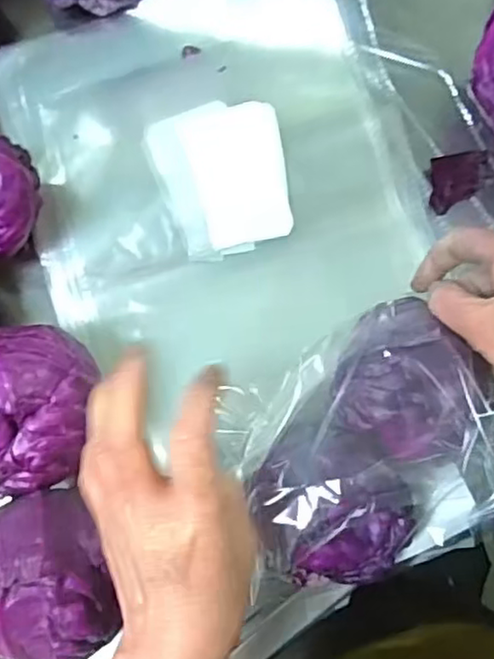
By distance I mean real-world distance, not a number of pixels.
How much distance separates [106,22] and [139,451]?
0.397m

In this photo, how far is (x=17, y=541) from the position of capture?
33.9 centimetres

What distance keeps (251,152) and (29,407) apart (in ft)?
0.811

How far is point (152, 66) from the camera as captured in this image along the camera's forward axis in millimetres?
512

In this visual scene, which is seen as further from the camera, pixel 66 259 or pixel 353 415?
pixel 66 259

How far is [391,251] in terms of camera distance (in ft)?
1.604

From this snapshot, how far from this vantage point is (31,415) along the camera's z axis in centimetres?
36.1

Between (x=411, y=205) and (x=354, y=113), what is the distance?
0.252ft

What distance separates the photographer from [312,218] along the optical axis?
48.6 centimetres

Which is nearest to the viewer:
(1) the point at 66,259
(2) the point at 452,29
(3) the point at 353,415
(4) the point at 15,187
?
(3) the point at 353,415

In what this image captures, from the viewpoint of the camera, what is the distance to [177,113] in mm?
494

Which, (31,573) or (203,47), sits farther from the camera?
(203,47)

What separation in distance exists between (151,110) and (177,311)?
15.1cm

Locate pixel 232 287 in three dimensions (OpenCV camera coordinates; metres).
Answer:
(-0.011, -0.029, 0.483)

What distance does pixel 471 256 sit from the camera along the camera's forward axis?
37.8 cm

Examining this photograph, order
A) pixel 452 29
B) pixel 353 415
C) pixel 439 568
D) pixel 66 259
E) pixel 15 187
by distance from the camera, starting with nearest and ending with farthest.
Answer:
pixel 353 415 < pixel 15 187 < pixel 66 259 < pixel 452 29 < pixel 439 568

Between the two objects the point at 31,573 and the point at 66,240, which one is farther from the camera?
the point at 66,240

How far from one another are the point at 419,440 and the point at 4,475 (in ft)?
0.784

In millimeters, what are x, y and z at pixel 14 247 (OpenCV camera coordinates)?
(-164, -56, 452)

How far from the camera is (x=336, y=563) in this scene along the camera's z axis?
36.4cm

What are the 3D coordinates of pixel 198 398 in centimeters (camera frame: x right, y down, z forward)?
(-2.1, 3.0, 27.4)

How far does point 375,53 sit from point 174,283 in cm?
22.2

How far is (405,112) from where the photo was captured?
0.504 m
